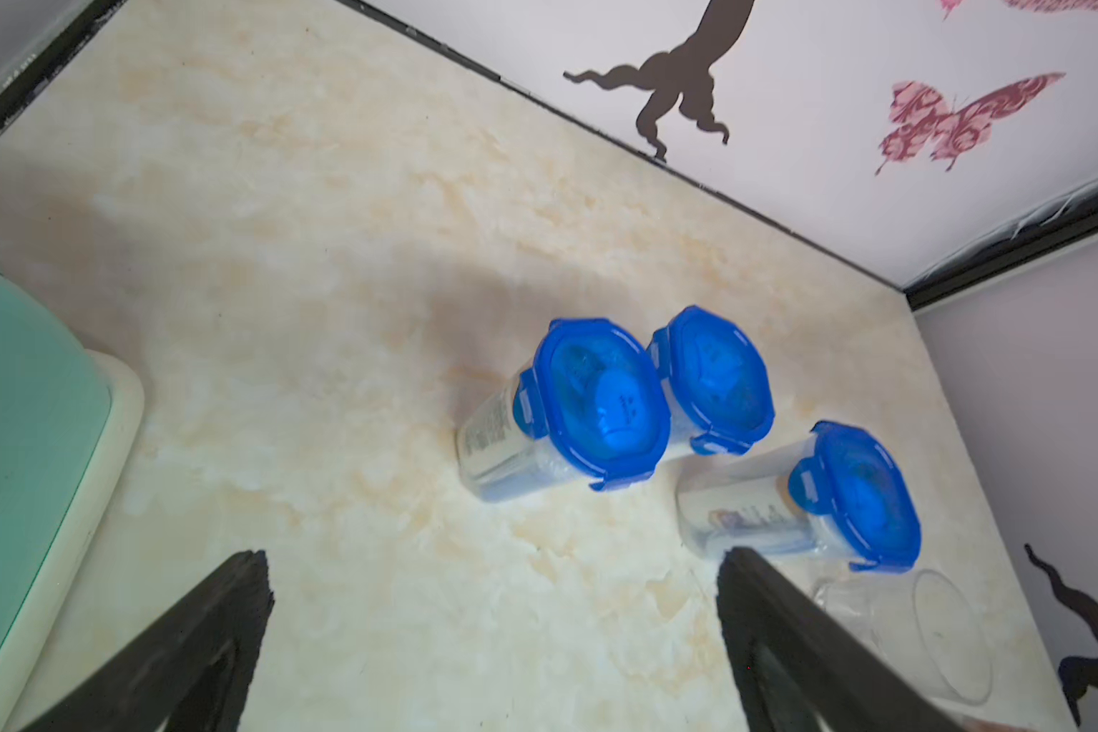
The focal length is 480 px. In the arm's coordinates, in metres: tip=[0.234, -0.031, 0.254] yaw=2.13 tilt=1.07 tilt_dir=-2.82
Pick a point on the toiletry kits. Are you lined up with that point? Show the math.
Toiletry kits: pixel (489, 438)
Spot straight below the gripper: (330, 609)
Gap right in the image ~ 0.074 m
Gap up in the image ~ 0.086 m
Image right, in the arm's axes = (cos(yaw), sin(yaw)) = (cos(2.13), sin(2.13)) = (-0.531, 0.848)
Image up, in the arm's axes = (-sin(yaw), cos(yaw)) = (-0.848, -0.531)
Move = gap right * image right + gap up * image up = 0.074 * (-0.531, 0.848) + 0.086 * (-0.848, -0.531) = (-0.112, 0.017) m
New position = tip + move = (0.234, -0.031) + (-0.112, 0.017) = (0.122, -0.014) m
Distance to move = sqrt((-0.112)**2 + 0.017**2) = 0.113 m
Lined up (within 0.02 m)? 0.113 >= 0.02, so no
